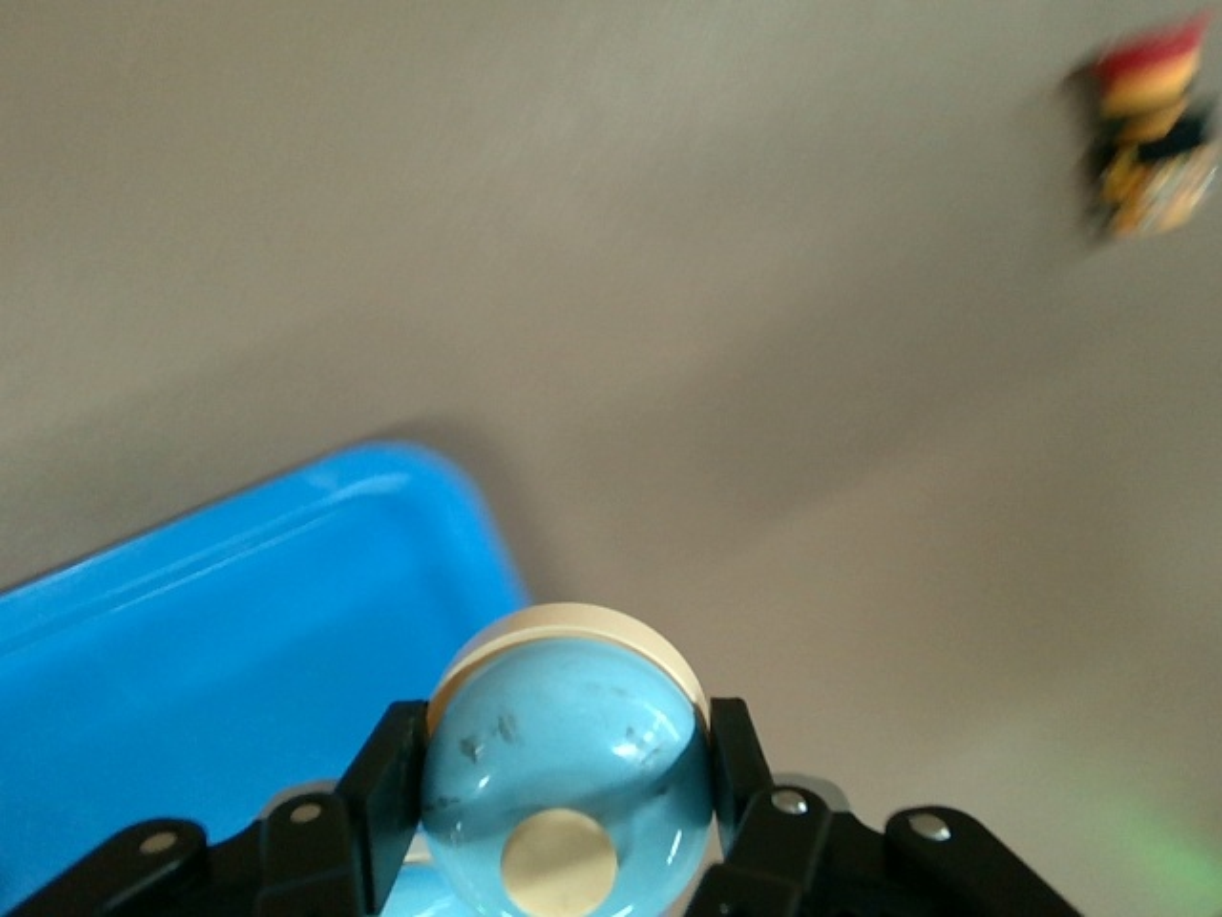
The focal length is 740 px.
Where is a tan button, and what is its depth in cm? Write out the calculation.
Pixel: (558, 860)
Edges: (503, 862), (617, 862)
Size in pixels = 617 - 503 = 114 px
True size ≈ 1.9 cm
Distance from the camera = focal length · true size / size in pixels = 740 · 1.9 / 114 = 12.3 cm
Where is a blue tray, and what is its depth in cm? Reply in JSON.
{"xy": [205, 667], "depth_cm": 27.6}
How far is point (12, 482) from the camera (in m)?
0.25
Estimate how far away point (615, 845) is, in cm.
12.9
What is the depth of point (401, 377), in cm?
27.7
